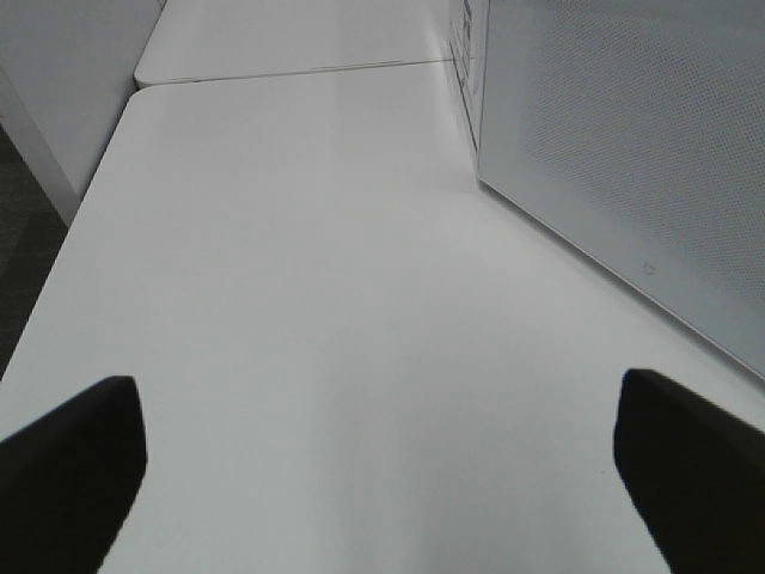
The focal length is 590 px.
Q1. Which way is the microwave at (617, 110), left or right of the gripper jaws? Tell me briefly.
A1. Right, that's it.

Q2. Vertically, in the tool's frame, how far is it from the tool tip's line to the microwave at (617, 110)? Tell me briefly.
A2. 3.0 cm up in the tool frame.

Q3. Looking down the gripper's axis, how far ahead of the tips is the microwave at (617, 110)? Tell me briefly.
A3. Still 26.5 cm.

